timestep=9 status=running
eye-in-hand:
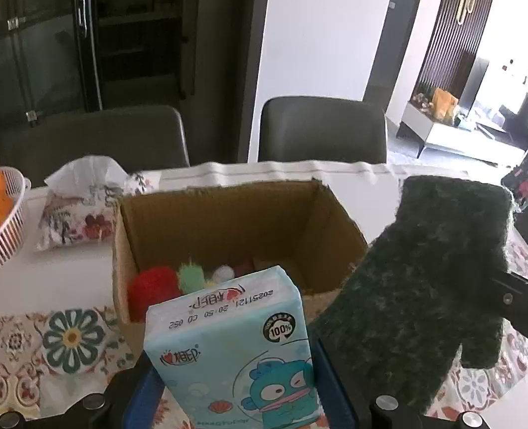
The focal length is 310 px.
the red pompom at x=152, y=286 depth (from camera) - 257 mm
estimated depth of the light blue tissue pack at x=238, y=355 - 86 mm
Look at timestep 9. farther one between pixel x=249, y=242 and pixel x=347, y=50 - pixel x=347, y=50
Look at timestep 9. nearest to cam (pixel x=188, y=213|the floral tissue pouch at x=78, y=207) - pixel x=188, y=213
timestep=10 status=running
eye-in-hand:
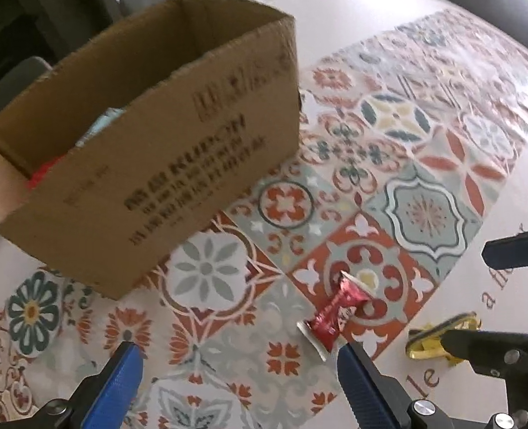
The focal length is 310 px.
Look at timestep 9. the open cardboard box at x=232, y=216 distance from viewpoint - 352 mm
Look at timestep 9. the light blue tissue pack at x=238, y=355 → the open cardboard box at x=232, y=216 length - 270 mm
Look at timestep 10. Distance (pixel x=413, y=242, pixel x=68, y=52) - 1642 mm
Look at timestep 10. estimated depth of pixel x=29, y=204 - 128 mm
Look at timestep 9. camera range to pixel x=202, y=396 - 88 mm
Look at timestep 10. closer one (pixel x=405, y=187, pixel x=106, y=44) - pixel x=106, y=44
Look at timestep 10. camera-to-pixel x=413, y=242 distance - 250 mm
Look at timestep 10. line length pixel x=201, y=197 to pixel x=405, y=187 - 192 mm
